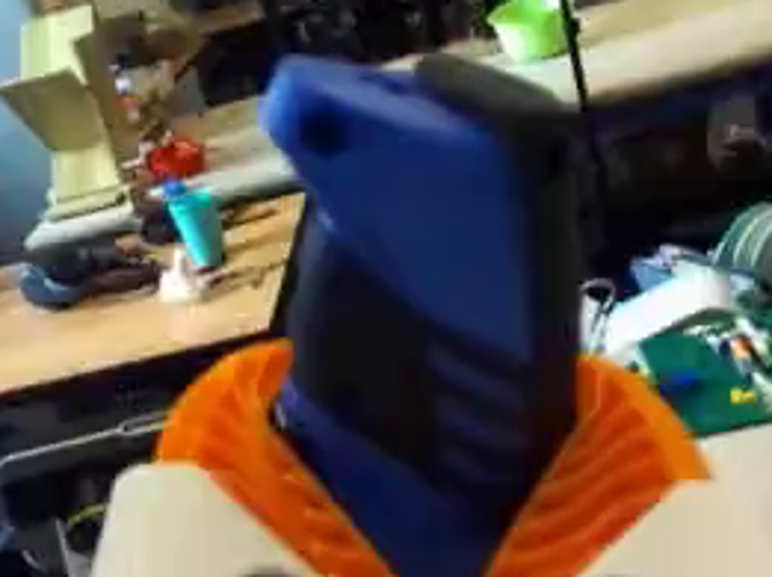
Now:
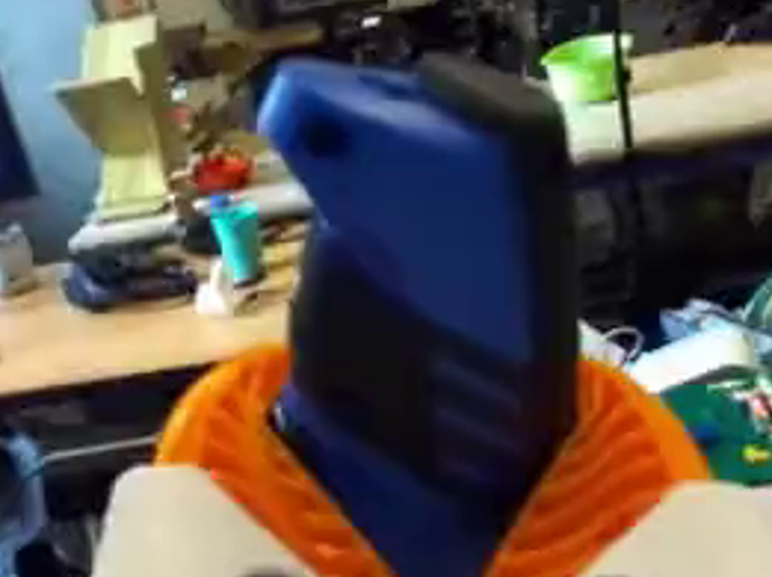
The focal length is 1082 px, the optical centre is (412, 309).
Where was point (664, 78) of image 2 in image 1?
[612, 27]
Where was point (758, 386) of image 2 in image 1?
[737, 327]
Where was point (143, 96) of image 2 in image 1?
[87, 88]
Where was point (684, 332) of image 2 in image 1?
[657, 280]
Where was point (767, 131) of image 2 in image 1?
[720, 72]
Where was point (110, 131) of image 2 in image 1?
[57, 127]
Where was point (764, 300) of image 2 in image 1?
[734, 240]
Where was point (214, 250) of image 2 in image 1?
[174, 237]
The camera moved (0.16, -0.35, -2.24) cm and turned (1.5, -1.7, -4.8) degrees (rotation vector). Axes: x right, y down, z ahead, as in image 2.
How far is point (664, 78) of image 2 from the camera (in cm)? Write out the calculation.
Same point in image 1: (612, 27)
Lens distortion: small
With the camera's turn undone = (612, 27) rotated by (-1.5, 1.7, 4.8) degrees = (666, 74)
Disparity in y = 74 - 78 = -4 px, too small to triangulate
Depth by eye ≈ 263.0 cm
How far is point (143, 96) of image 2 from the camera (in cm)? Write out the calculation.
Same point in image 1: (87, 88)
Lens distortion: small
With the camera's turn undone = (87, 88) rotated by (-1.5, 1.7, 4.8) degrees = (141, 94)
Disparity in x = 141 - 143 = -2 px, too small to triangulate
Depth by eye ≈ 236.5 cm
